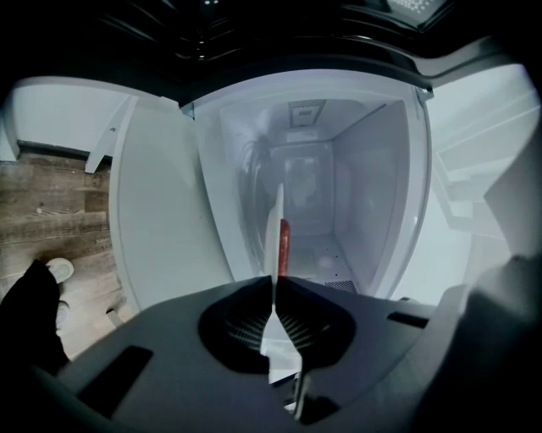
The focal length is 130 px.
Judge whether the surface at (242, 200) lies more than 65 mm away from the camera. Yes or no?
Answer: yes
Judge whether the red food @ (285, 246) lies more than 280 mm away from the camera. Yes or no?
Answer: no
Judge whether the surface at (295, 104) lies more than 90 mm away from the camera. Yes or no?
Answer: yes
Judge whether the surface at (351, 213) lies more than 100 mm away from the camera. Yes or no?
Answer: yes
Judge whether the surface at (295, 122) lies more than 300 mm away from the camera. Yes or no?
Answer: no
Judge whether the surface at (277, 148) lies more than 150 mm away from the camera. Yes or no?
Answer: yes
